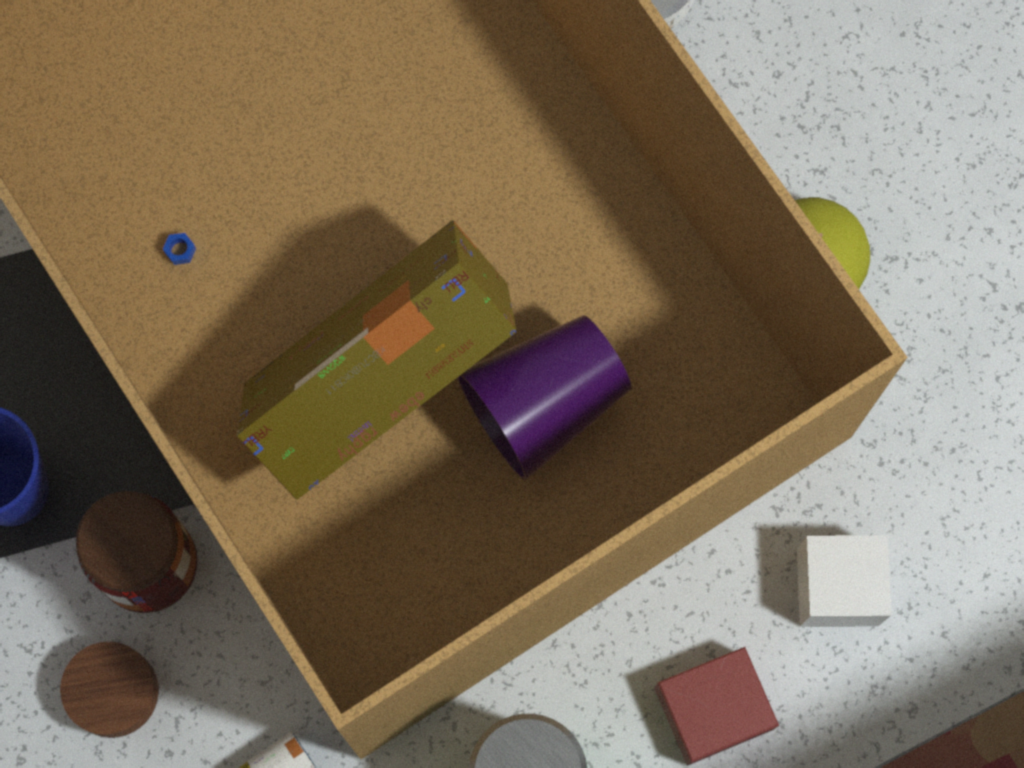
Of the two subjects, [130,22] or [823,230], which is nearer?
[823,230]

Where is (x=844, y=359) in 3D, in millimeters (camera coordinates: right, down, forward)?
(212, -16, 1430)

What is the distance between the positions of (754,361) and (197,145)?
422 mm

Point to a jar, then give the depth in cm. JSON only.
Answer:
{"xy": [136, 551], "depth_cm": 142.8}

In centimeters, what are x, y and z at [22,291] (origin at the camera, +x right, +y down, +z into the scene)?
(-34.2, -6.5, 156.7)

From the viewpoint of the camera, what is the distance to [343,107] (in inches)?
62.97

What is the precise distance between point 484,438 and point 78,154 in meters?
0.354

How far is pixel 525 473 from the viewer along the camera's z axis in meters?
1.481

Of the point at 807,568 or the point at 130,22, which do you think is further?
the point at 130,22

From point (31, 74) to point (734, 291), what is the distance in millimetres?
524

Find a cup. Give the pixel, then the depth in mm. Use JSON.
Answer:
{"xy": [545, 392], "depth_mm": 1468}

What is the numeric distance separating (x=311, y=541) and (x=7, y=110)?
0.382 metres

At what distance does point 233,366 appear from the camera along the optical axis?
5.097 ft

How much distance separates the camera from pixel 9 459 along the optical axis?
60.40 inches

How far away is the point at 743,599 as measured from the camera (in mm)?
1519

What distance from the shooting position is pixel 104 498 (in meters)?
1.436

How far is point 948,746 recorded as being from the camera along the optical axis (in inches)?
83.02

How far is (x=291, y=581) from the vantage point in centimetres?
151.8
